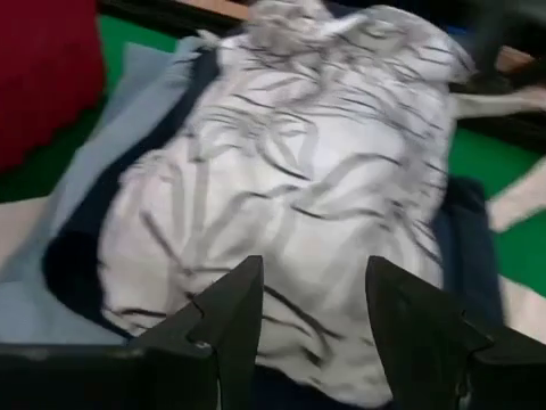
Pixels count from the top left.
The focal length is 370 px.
Straight-line distance, the surface at 96,41 to the surface at 267,22: 0.182m.
Straight-line distance, the surface at 17,335 to the surface at 400,392: 0.152m.
Straight-line distance, the surface at 292,298 to the surface at 199,252: 0.034m.
The surface at 259,78 has a depth from the camera of 0.196m.
By my estimate, the surface at 400,392 is 0.080m from the camera.
The depth at the surface at 292,298 is 0.119m.
